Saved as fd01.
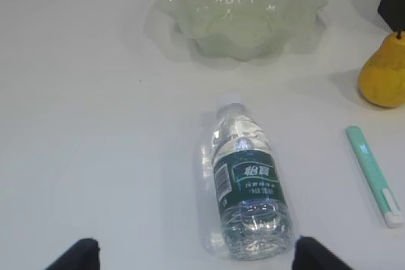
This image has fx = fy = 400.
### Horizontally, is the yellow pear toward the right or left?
right

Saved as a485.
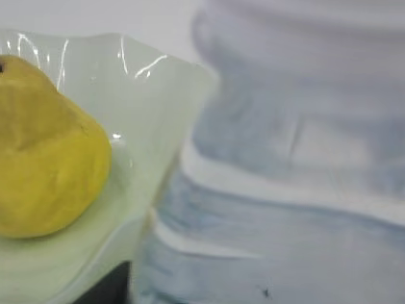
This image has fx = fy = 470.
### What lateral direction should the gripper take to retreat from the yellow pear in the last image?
right

